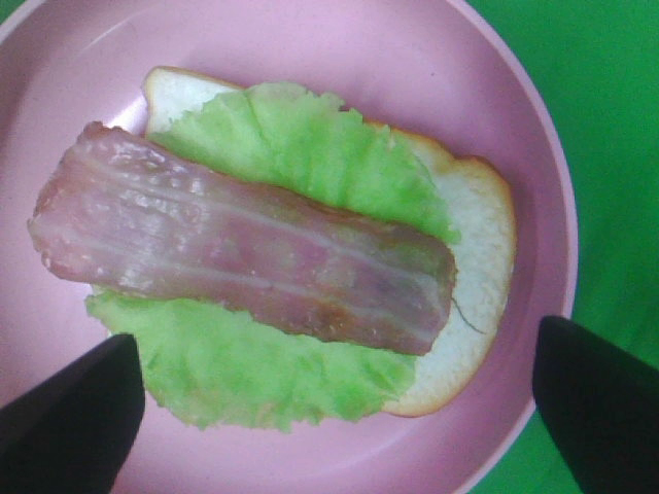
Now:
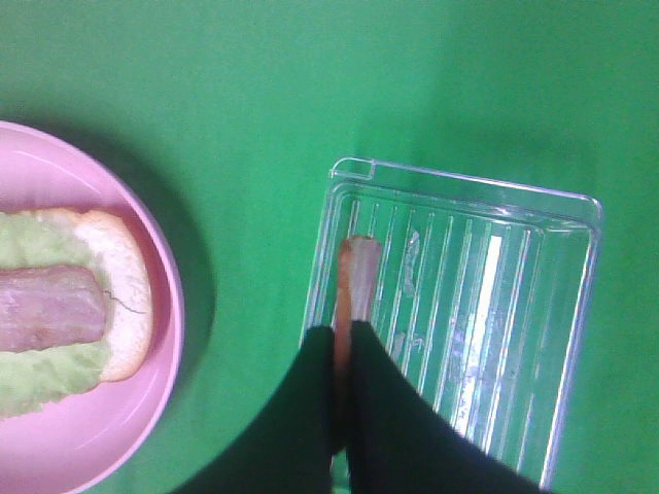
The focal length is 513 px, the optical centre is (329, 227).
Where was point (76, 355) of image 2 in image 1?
[366, 364]
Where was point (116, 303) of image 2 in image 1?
[452, 305]
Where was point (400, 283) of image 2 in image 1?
out of view
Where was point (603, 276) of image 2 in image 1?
out of view
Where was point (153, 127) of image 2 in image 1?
[558, 64]
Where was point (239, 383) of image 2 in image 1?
[524, 457]
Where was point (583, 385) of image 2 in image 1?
out of view
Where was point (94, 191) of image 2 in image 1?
[474, 130]
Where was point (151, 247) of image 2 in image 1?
[529, 241]
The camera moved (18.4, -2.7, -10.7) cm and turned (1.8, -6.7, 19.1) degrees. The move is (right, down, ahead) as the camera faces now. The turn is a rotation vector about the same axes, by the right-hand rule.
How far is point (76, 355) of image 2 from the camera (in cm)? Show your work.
Match in image 1: (366, 364)
Lens distortion: small
With the camera's turn undone = (366, 364) rotated by (-1.8, 6.7, -19.1) degrees = (474, 354)
Shift in x = 474 - 76 = 398 px
Pixels from centre = 474 - 329 = 145 px
Depth = (focal length × move right - pixels from centre × move ahead) / shift = (513 × 18.4 - 145 × (-10.7)) / 398 = (9439.2 - (-1551.5)) / 398 = 10990.7 / 398 = 27.6 cm
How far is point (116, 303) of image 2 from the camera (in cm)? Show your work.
Match in image 1: (452, 305)
Lens distortion: small
With the camera's turn undone = (452, 305) rotated by (-1.8, 6.7, -19.1) degrees = (540, 268)
Shift in x = 540 - 116 = 424 px
Pixels from centre = 540 - 329 = 211 px
Depth = (focal length × move right - pixels from centre × move ahead) / shift = (513 × 18.4 - 211 × (-10.7)) / 424 = (9439.2 - (-2257.7)) / 424 = 11696.9 / 424 = 27.6 cm
